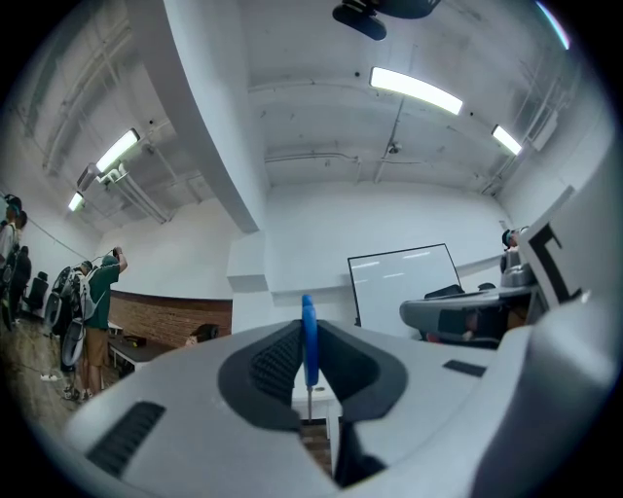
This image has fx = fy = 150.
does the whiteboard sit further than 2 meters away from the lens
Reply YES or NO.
NO
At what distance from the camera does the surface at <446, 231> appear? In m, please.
roughly 1.76 meters
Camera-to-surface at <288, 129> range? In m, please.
roughly 1.62 meters
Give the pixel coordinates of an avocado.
I don't see the avocado anywhere in the frame.
